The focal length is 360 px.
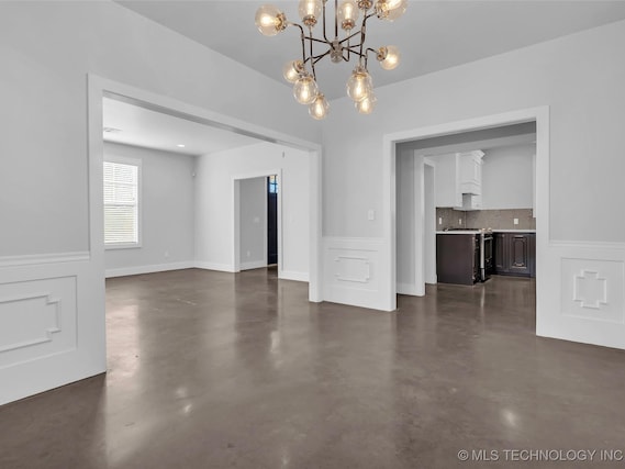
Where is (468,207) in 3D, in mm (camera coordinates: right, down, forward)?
(3392, -597, 7833)

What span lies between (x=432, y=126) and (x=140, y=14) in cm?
311

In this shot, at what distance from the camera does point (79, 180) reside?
2522 mm

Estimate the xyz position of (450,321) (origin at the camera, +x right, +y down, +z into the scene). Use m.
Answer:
(1.54, 0.97, 4.00)

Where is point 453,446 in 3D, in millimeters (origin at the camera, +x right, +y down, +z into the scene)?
(681, 1027, 1743)

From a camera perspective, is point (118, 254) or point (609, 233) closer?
point (609, 233)

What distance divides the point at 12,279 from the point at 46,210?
18.8 inches

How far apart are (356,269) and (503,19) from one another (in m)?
3.04

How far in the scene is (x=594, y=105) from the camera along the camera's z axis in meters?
3.24

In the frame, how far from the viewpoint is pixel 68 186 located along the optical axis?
8.09ft

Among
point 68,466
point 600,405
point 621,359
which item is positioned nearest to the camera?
point 68,466

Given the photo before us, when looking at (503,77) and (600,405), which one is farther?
(503,77)

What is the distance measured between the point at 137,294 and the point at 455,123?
5013 millimetres

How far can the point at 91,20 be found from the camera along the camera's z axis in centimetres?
261

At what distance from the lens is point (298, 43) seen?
3.47 metres

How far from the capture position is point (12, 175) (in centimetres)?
221

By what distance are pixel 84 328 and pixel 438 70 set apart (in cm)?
427

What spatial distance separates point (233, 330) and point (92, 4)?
2981 millimetres

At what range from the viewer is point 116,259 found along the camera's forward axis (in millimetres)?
7455

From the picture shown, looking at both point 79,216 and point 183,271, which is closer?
point 79,216

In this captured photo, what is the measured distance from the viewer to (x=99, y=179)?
8.64 feet

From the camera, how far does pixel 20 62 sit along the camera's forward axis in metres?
2.26

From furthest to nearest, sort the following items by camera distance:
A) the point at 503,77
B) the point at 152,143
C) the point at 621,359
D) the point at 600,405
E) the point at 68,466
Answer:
the point at 152,143 > the point at 503,77 > the point at 621,359 > the point at 600,405 > the point at 68,466
